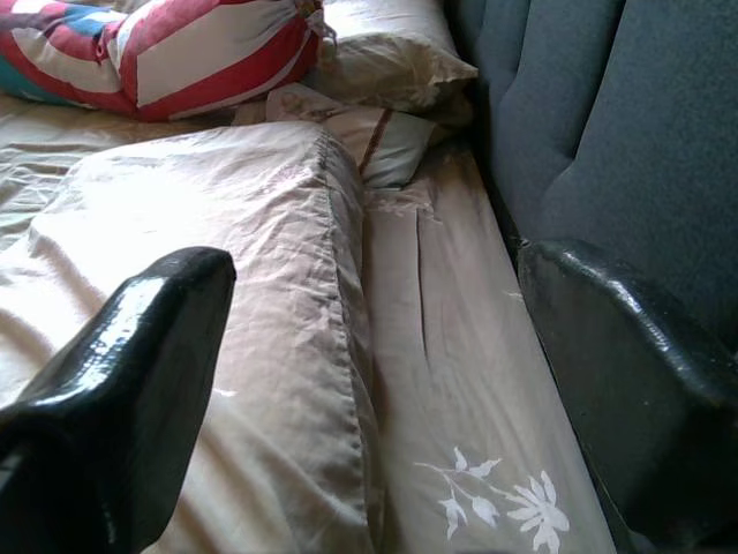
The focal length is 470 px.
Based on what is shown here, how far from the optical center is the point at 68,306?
1.271ft

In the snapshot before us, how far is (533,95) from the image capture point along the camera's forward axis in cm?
55.3

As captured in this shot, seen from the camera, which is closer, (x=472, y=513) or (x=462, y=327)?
(x=472, y=513)

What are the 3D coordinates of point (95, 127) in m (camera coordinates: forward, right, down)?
(0.916, -0.546, -0.280)

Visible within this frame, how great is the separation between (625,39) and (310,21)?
49.5 centimetres

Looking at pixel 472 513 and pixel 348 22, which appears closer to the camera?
pixel 472 513

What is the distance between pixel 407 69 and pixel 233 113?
1.105 ft

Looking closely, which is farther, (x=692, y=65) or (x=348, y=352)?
(x=348, y=352)

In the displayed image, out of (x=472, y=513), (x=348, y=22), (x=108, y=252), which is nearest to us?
(x=472, y=513)

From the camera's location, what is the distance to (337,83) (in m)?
0.784

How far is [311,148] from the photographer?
58.9cm

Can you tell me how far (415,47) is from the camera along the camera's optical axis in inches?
29.78

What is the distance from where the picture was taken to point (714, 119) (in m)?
0.263

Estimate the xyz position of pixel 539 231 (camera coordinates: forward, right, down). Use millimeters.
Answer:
(530, 197, -42)

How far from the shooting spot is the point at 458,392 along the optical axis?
1.500 feet

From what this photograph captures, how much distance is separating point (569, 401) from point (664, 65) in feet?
1.045

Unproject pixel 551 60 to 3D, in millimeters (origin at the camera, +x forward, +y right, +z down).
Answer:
(499, 200, -225)

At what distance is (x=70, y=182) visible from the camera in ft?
1.951

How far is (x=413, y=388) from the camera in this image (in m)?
0.454

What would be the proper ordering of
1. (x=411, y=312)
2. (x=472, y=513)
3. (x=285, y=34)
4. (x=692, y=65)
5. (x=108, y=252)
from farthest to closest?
(x=285, y=34), (x=411, y=312), (x=108, y=252), (x=472, y=513), (x=692, y=65)

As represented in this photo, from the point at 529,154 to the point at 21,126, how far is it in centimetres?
97.8

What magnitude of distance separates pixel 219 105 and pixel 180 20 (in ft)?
0.475

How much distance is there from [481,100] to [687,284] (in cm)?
59.2
